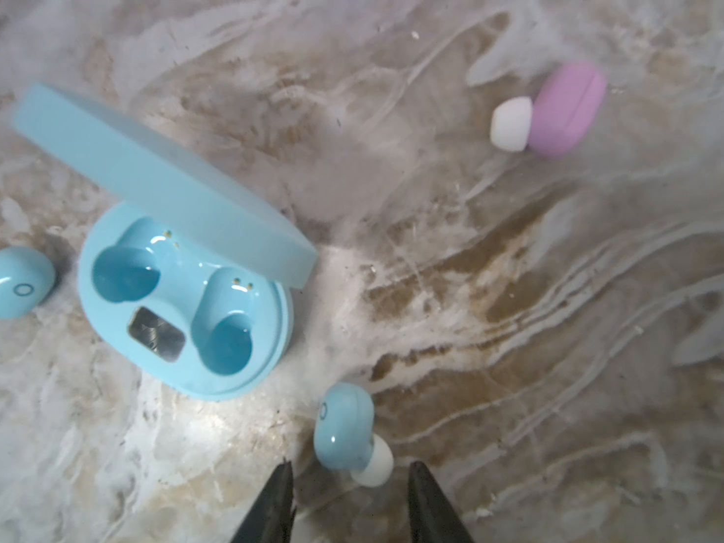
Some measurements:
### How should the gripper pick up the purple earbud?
Close gently around its hard purple body and avoid squeezing the soft white tip.

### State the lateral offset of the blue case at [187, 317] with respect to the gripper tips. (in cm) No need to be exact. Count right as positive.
-4

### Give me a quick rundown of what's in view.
An open charging case with empty earbud slots sits on a brown and grey marbled surface. Loose earbuds are scattered around it, and the dark gripper tips show at the bottom edge.

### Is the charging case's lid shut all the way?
No, the lid is open and you can see the slots inside.

